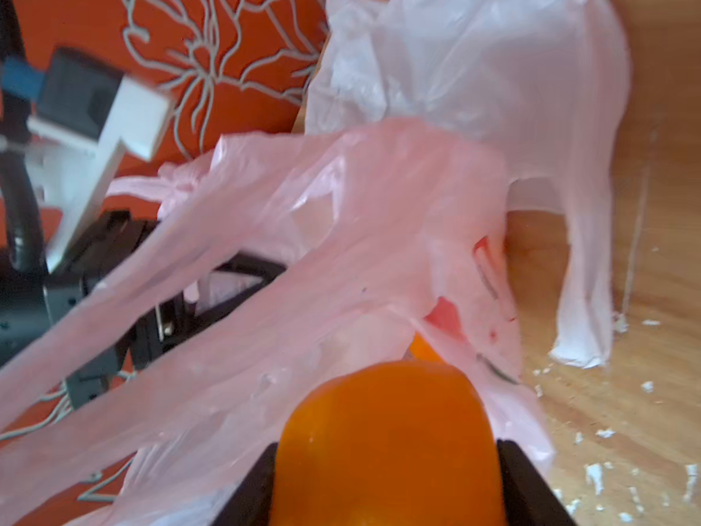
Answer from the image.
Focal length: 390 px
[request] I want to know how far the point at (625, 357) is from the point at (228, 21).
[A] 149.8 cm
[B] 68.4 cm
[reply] [B] 68.4 cm
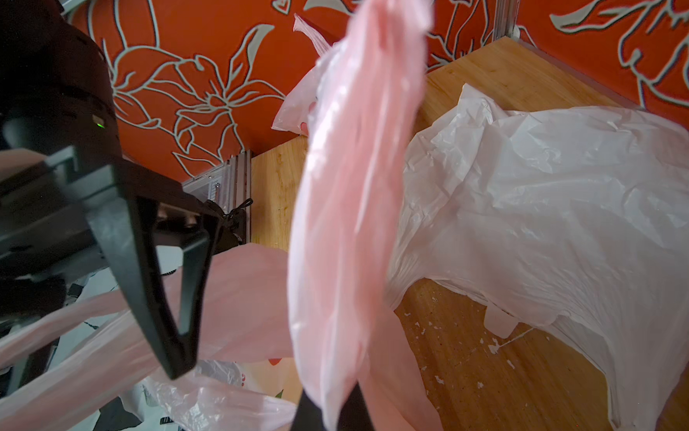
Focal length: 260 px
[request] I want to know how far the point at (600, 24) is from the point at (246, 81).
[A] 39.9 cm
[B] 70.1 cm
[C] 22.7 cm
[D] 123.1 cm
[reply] [B] 70.1 cm
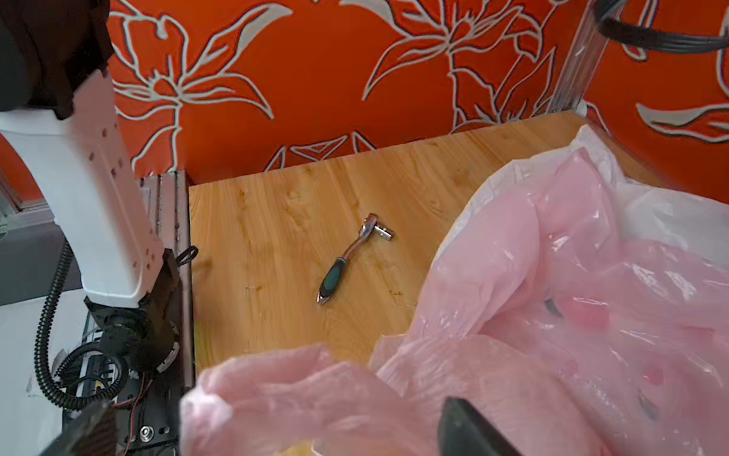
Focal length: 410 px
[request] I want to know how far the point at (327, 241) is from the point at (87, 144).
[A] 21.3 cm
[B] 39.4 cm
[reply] [B] 39.4 cm
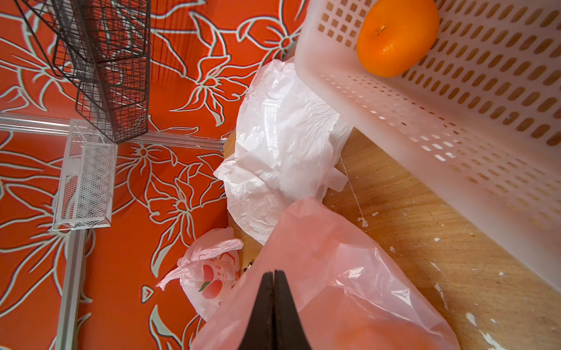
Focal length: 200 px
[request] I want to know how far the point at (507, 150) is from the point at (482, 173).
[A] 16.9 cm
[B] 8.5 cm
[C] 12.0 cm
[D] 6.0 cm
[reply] [D] 6.0 cm
